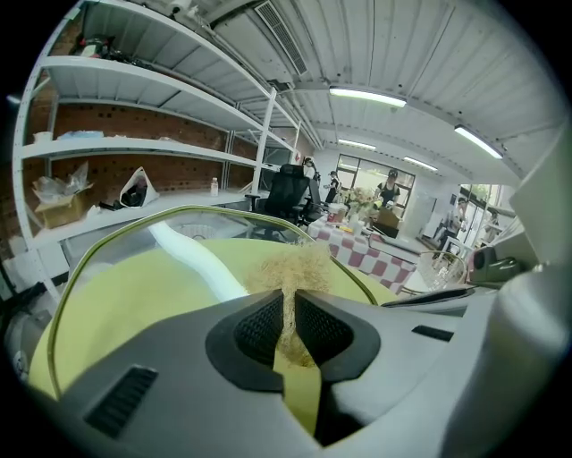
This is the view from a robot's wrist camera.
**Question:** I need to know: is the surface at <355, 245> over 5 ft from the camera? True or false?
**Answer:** False

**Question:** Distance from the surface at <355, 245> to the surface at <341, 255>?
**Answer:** roughly 0.3 ft

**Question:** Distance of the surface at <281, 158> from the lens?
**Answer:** That's 8.3 ft.

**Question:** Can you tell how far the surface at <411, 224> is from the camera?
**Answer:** Depth: 15.0 ft.

